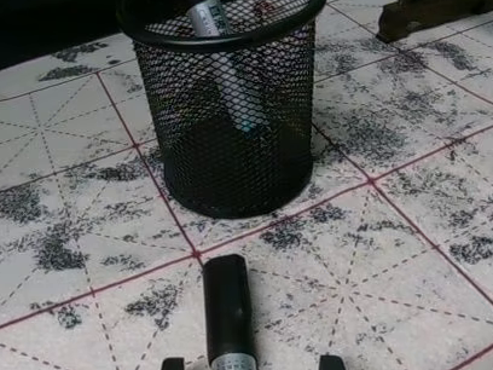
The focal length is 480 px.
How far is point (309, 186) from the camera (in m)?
0.25
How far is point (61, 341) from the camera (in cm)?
20.3
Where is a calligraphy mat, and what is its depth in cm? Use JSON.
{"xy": [474, 202], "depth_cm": 23.4}
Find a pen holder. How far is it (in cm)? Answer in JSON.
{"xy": [245, 142], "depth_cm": 21.2}
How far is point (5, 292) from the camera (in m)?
0.22
